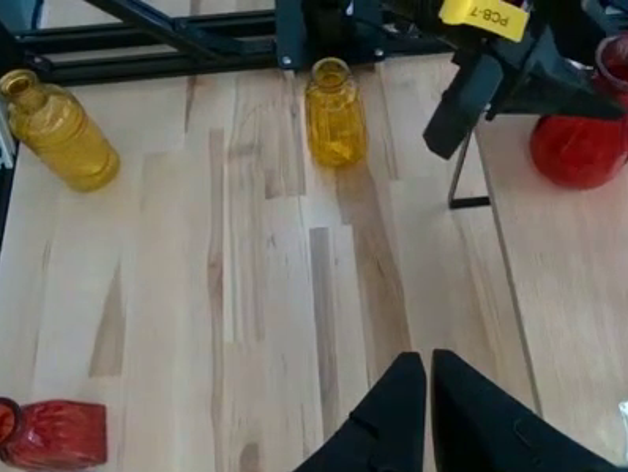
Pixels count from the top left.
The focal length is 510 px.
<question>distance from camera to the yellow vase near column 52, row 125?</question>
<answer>0.46 meters.</answer>
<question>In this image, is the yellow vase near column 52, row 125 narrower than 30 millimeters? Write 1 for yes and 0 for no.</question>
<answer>0</answer>
